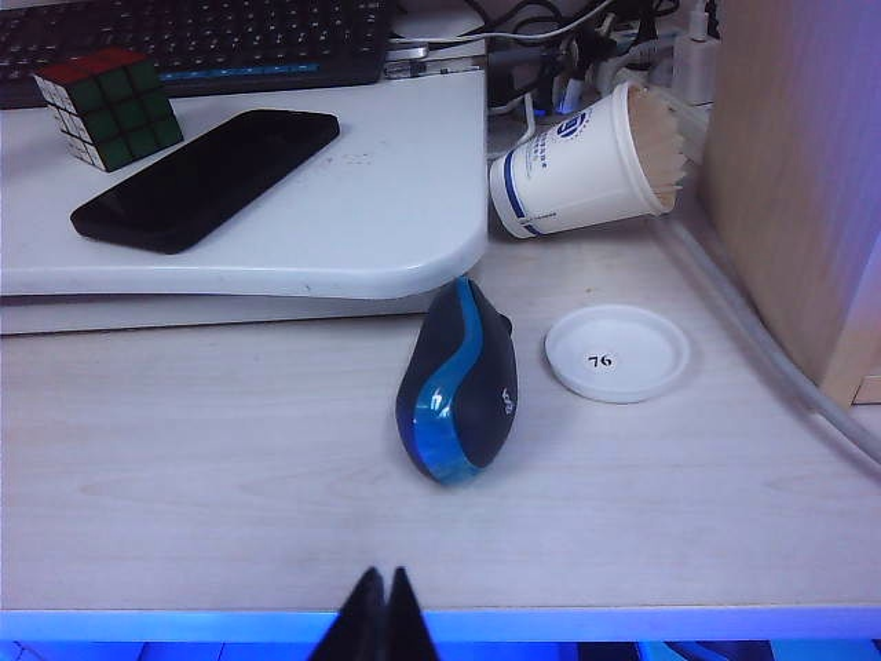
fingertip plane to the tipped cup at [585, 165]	0.274 m
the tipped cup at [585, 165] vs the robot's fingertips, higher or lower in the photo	higher
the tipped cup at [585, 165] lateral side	right
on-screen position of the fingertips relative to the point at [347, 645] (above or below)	above
